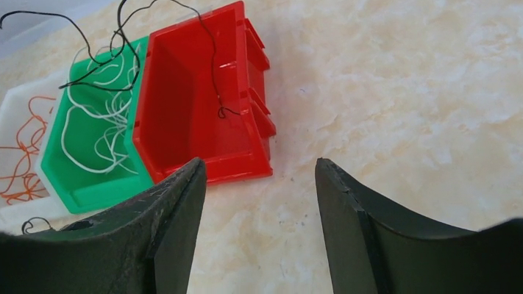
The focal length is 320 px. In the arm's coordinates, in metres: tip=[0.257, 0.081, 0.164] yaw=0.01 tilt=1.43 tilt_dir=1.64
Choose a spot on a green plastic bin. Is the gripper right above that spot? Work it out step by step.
Green plastic bin: at (89, 191)
Spot straight below the gripper: (333, 231)
Offset right in the image ~ -0.248 m
Offset up in the image ~ 0.051 m
Image right, in the arm's axes = (cos(yaw), sin(yaw)) = (cos(0.01), sin(0.01)) = (1.000, 0.010)
Image up, in the arm's axes = (-sin(yaw), cos(yaw)) = (-0.010, 1.000)
Move = offset right * image right + offset up * image up = -0.248 * (1.000, 0.010) + 0.051 * (-0.010, 1.000) = (-0.249, 0.049) m
New position = tip + move = (0.257, 0.081) + (-0.249, 0.049) = (0.008, 0.130) m
Length of the move = sqrt((-0.249)**2 + 0.049**2) = 0.254 m
Lined up (within 0.02 m)? 0.254 >= 0.02, so no
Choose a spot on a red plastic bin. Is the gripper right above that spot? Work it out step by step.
Red plastic bin: at (182, 132)
Spot straight below the gripper: (333, 231)
Offset right in the image ~ -0.157 m
Offset up in the image ~ 0.118 m
Image right, in the arm's axes = (cos(yaw), sin(yaw)) = (cos(0.01), sin(0.01)) = (1.000, 0.010)
Image up, in the arm's axes = (-sin(yaw), cos(yaw)) = (-0.010, 1.000)
Move = offset right * image right + offset up * image up = -0.157 * (1.000, 0.010) + 0.118 * (-0.010, 1.000) = (-0.158, 0.116) m
New position = tip + move = (0.257, 0.081) + (-0.158, 0.116) = (0.099, 0.197) m
Length of the move = sqrt((-0.158)**2 + 0.116**2) = 0.196 m
Lined up (within 0.02 m)? 0.196 >= 0.02, so no
